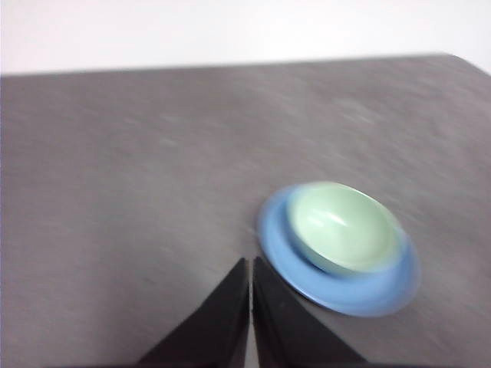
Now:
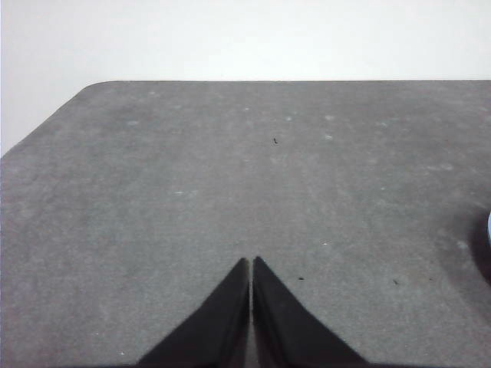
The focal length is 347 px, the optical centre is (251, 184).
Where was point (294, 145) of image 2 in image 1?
[144, 156]
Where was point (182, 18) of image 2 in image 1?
[13, 20]
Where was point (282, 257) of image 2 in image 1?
[138, 268]
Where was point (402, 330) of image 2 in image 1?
hidden
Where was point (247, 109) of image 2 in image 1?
[98, 115]
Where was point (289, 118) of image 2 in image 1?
[138, 124]
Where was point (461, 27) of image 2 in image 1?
[277, 24]
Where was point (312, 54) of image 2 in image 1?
[154, 49]
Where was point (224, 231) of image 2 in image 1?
[91, 255]
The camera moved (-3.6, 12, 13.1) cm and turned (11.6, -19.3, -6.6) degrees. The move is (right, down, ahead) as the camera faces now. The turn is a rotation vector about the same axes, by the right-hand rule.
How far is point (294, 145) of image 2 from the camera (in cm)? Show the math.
In image 1: (144, 156)
Lens distortion: small
With the camera's turn undone = (144, 156) rotated by (-11.6, 19.3, 6.6) degrees = (264, 222)
Disparity in y = 222 - 145 = 77 px
Pixels from centre = 222 - 184 = 38 px
Depth = (focal length * move down - pixels from centre * move ahead) / disparity = (347 * 12 - 38 * 13.1) / 77 = (4164 - 497.8) / 77 = 3666.2 / 77 = 47.6 cm
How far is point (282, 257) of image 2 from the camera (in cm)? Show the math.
In image 1: (138, 268)
Lens distortion: small
With the camera's turn undone = (138, 268) rotated by (-11.6, 19.3, 6.6) degrees = (242, 333)
Disparity in y = 333 - 257 = 76 px
Pixels from centre = 333 - 184 = 149 px
Depth = (focal length * move down - pixels from centre * move ahead) / disparity = (347 * 12 - 149 * 13.1) / 76 = (4164 - 1951.9) / 76 = 2212.1 / 76 = 29.1 cm
